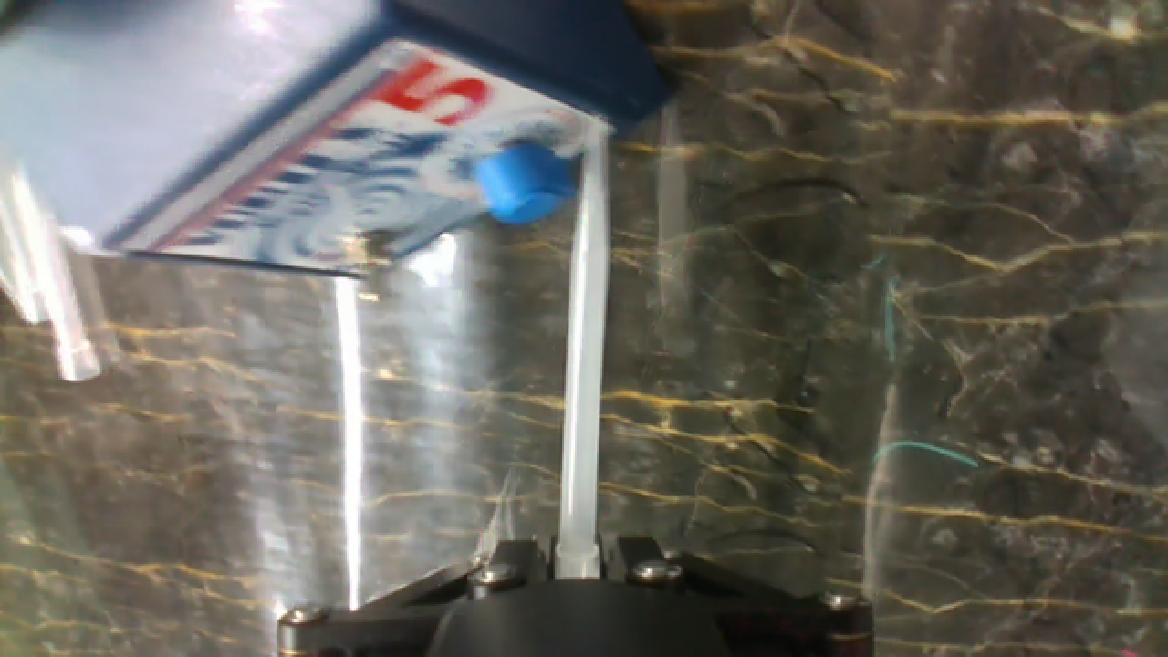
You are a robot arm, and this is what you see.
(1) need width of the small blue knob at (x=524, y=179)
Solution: 2.6 cm
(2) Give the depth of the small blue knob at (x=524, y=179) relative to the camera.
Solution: 22.5 cm
